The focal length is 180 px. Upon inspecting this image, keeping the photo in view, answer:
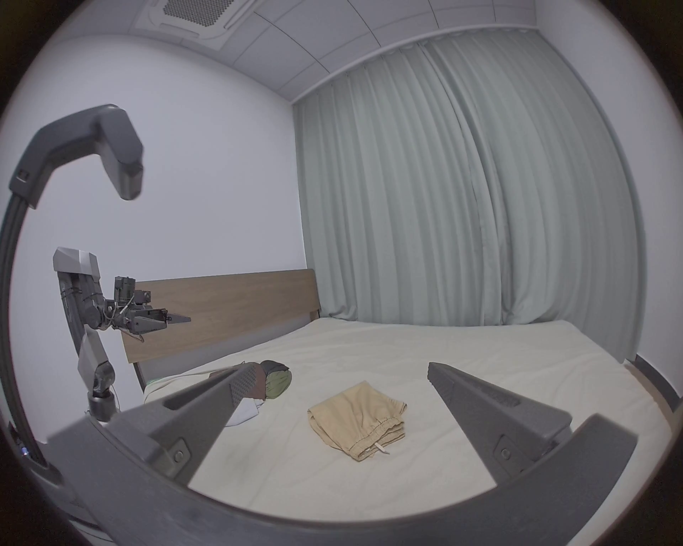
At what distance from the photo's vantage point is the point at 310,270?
67.98 inches

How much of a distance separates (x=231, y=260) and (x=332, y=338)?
2.858ft

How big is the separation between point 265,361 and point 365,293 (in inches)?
37.76

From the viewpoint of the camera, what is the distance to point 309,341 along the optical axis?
1.138 metres

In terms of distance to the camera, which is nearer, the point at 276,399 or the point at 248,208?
the point at 276,399

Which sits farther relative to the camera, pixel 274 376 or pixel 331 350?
pixel 331 350

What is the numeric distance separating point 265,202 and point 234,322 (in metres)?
0.988

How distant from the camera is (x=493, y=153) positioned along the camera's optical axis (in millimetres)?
848

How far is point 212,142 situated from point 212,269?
954 mm

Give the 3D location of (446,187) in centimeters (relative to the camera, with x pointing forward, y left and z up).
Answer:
(108.4, -72.3, 58.4)

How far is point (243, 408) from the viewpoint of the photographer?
49.7 cm

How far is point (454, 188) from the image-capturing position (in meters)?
1.061

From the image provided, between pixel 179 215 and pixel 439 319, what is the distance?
1834mm

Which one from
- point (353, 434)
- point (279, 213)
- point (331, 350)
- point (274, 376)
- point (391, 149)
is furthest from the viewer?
point (279, 213)

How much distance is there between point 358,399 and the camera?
0.524 m

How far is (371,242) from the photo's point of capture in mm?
1437

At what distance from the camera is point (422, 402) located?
0.500 metres

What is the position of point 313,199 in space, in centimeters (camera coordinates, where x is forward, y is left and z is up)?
(165.5, 25.3, 69.5)

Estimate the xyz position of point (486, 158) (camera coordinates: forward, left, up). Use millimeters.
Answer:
(866, -934, 735)

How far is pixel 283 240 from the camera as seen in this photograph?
1577 mm

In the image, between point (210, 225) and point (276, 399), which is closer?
point (276, 399)

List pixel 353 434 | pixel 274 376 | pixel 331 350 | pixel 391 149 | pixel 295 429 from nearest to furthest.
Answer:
pixel 353 434 → pixel 295 429 → pixel 274 376 → pixel 331 350 → pixel 391 149

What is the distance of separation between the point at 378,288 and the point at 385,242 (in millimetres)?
360
